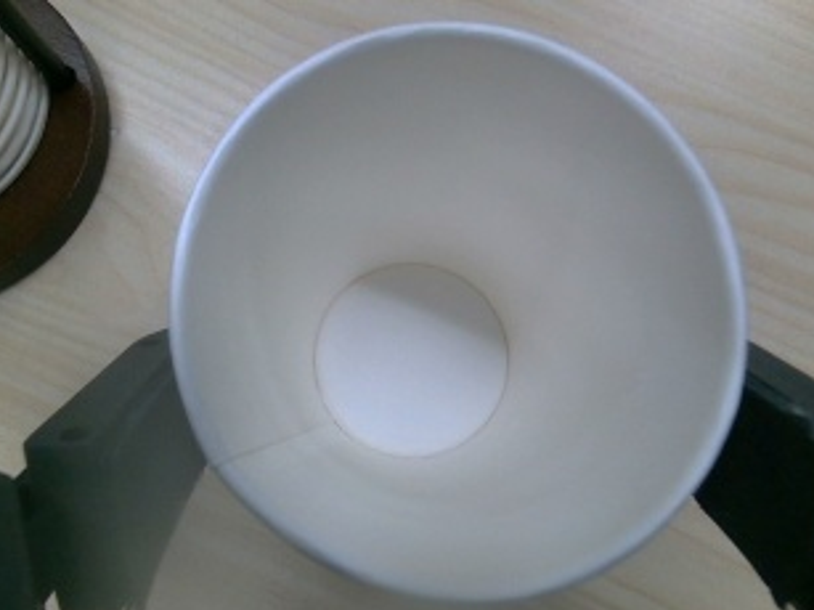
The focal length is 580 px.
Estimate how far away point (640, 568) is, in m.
0.151
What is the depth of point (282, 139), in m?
0.091
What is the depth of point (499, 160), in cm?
10.6
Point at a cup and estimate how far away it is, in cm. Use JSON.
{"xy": [457, 293], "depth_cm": 16.1}
